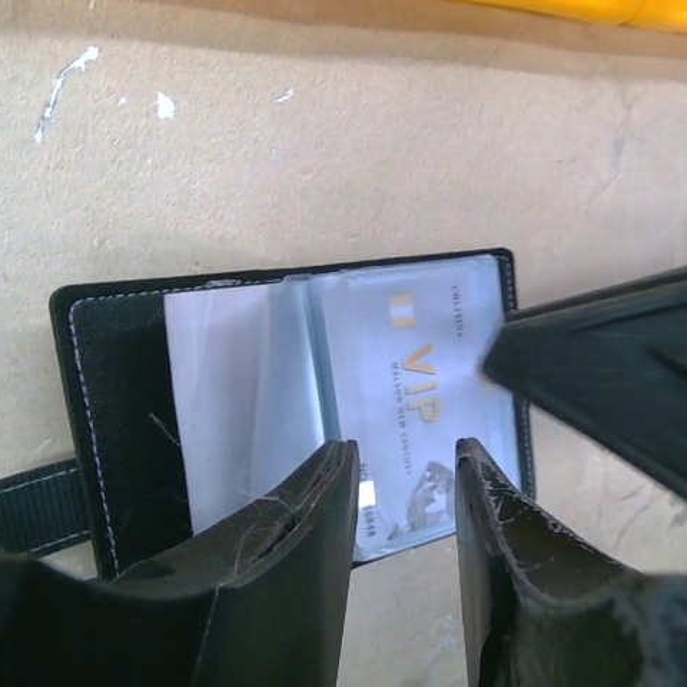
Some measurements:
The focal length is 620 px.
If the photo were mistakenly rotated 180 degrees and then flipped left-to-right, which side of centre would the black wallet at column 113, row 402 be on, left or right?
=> Left
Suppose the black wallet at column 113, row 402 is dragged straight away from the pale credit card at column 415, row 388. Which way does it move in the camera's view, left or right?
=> Left
